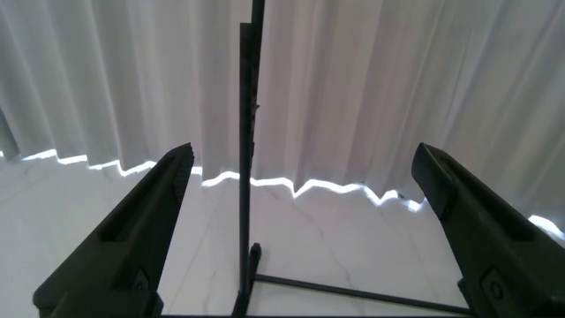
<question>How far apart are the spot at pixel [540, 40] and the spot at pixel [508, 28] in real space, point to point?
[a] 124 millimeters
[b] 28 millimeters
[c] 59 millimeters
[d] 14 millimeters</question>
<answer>a</answer>
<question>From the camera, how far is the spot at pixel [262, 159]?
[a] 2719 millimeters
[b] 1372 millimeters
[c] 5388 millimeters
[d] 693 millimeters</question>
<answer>b</answer>
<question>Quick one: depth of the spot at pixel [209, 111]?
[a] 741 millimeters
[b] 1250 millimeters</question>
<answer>b</answer>
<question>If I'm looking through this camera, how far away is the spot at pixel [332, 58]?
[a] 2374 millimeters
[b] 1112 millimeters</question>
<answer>b</answer>
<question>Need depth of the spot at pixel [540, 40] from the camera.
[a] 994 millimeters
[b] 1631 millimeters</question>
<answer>a</answer>
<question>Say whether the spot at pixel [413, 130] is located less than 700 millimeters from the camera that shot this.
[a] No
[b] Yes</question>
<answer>a</answer>
